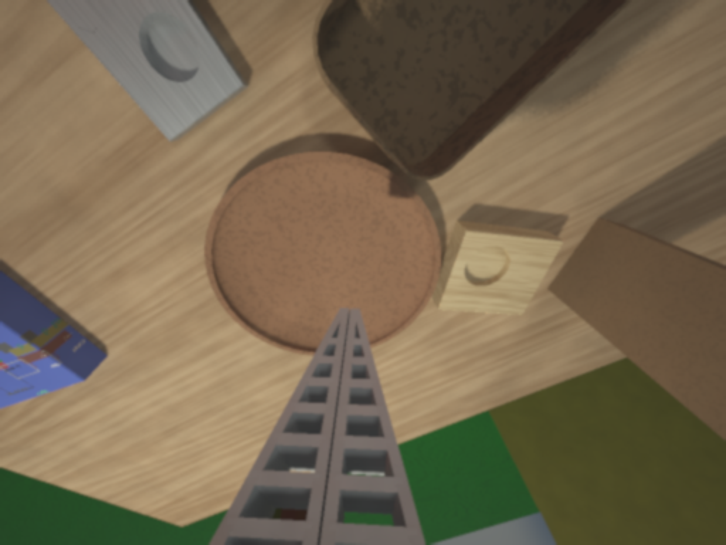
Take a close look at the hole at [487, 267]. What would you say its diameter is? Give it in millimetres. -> roughly 30 mm
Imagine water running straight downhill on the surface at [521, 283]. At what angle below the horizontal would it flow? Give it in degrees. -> roughly 0 degrees
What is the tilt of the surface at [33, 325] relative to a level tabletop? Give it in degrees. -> roughly 90 degrees
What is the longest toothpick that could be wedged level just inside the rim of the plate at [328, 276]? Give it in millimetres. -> roughly 142 mm
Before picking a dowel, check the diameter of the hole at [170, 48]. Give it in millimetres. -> roughly 23 mm
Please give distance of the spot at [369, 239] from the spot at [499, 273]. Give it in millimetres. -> roughly 93 mm
